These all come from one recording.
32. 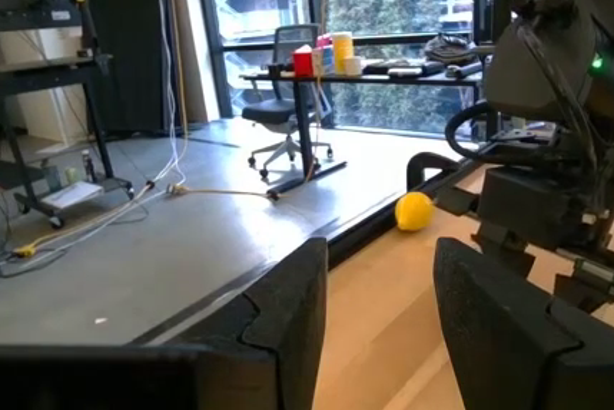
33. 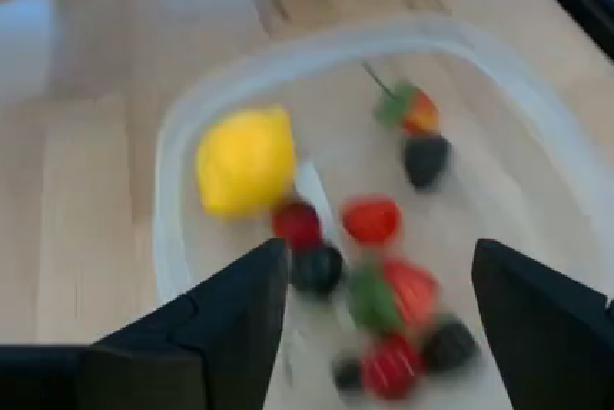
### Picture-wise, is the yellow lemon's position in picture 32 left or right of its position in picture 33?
right

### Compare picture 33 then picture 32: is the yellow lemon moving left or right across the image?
right

